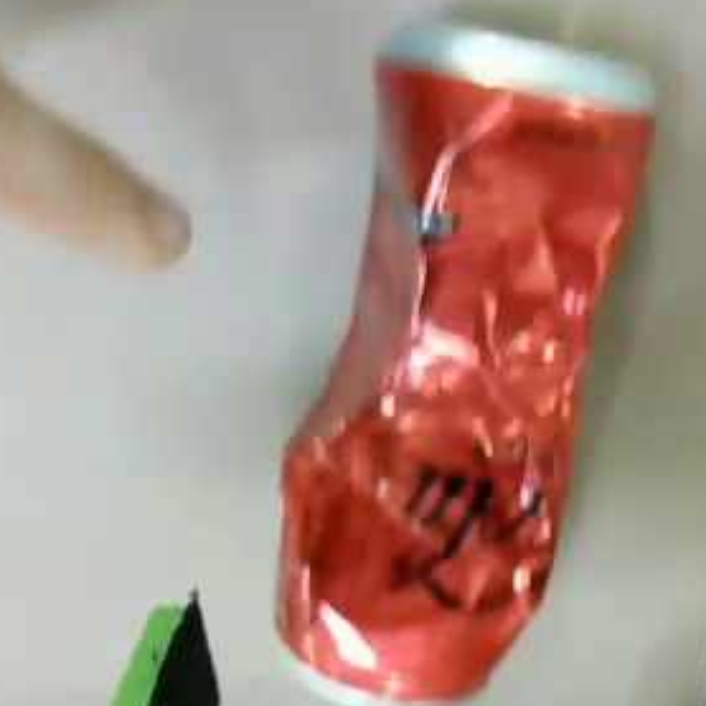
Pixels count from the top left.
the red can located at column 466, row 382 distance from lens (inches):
6.2
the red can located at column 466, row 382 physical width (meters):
0.043
